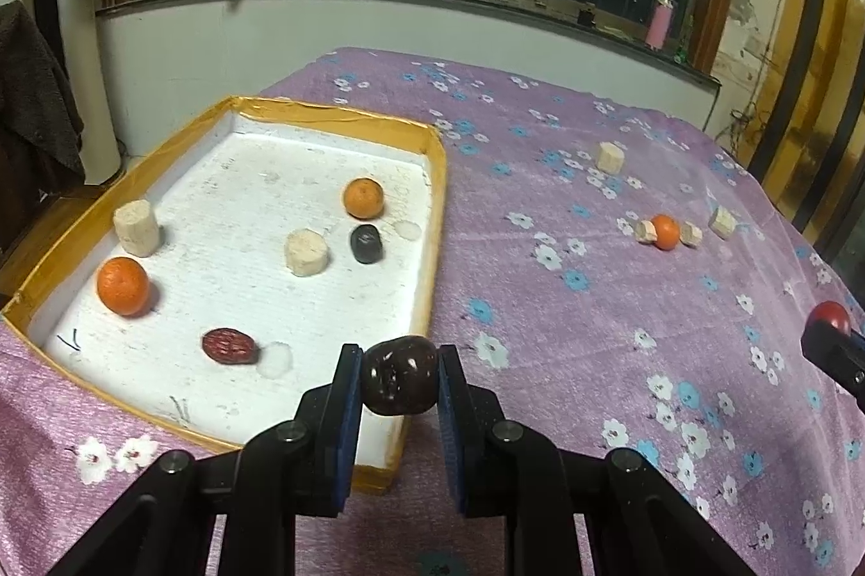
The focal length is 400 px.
If depth is the z coordinate along the optical axis, pointing away from the lens, is the depth of the dark brown wrinkled fruit at (401, 368) higher than that of the round orange citrus fruit at (123, 284)?
no

Nudging the yellow-rimmed tray at (251, 171) so it sits nearer the image's vertical centre line means moving it which way, left or right?
right

Where, left or right, would the yellow-rimmed tray at (251, 171) be in a top-bottom flipped copy of the picture?
left

If I put my fingers on the right side of the dark brown wrinkled fruit at (401, 368), from the camera's view, are they between the dark brown wrinkled fruit at (401, 368) and the round orange citrus fruit at (123, 284)?
no

If the dark brown wrinkled fruit at (401, 368) had been mistakenly moved to exactly where the round orange citrus fruit at (123, 284) is, which way would it need to go back in the image, right or left?
right

